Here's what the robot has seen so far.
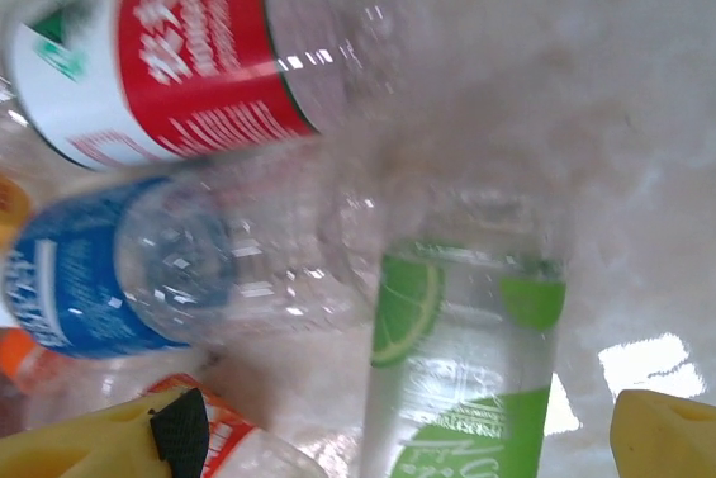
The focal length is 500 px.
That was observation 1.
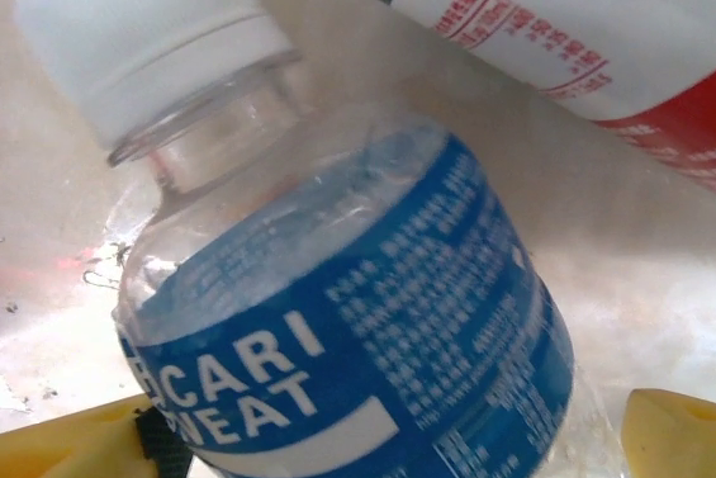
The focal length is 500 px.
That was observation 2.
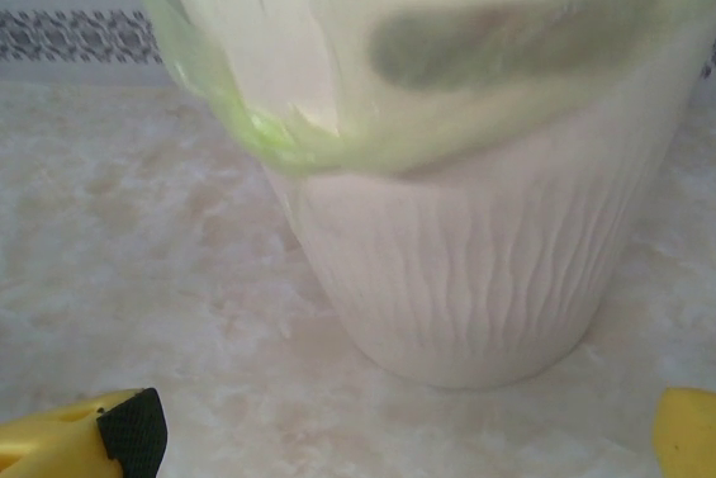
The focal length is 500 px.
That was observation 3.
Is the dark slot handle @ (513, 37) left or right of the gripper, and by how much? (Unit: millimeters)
right: 28mm

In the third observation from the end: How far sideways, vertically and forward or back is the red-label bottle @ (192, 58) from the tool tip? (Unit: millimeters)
left: 61mm, up: 54mm, forward: 79mm

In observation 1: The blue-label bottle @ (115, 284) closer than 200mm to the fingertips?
yes

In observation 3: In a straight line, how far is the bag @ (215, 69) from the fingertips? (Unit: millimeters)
153mm

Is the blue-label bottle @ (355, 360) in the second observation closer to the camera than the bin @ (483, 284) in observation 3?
yes

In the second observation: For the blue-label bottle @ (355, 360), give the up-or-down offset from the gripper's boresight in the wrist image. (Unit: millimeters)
up: 32mm

